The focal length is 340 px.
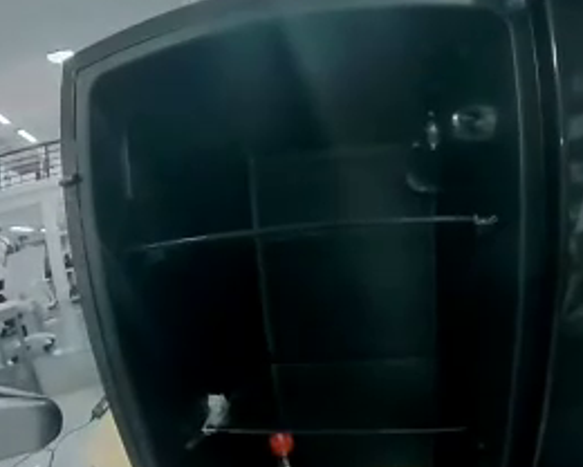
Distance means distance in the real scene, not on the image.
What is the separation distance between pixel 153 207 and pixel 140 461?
229mm

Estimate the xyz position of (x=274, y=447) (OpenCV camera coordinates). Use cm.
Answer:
(-3.0, 24.0, 34.0)

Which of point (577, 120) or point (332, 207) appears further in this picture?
point (332, 207)

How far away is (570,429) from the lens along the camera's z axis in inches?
5.37

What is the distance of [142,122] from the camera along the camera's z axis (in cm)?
32.4

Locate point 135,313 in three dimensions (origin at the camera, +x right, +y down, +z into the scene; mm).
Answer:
(-136, 61, 289)

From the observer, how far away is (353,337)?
398 mm

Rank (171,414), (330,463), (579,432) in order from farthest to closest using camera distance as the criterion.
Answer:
1. (330,463)
2. (171,414)
3. (579,432)

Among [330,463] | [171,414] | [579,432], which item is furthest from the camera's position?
[330,463]

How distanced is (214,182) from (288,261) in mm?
124

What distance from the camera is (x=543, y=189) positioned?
165 mm

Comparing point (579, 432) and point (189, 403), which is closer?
point (579, 432)

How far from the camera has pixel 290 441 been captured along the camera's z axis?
0.346m

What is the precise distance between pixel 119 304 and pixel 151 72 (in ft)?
0.653

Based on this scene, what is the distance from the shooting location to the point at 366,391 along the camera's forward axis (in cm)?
38.6

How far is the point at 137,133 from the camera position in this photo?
319 millimetres

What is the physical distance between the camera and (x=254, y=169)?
430 mm

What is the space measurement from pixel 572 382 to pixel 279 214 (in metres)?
0.348

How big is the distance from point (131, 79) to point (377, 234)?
0.288 meters

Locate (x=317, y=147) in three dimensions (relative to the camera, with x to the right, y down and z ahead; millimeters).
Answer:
(27, -97, 401)

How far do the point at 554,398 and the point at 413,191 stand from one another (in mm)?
263

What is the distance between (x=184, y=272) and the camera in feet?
1.142

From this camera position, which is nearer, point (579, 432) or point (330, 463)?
point (579, 432)
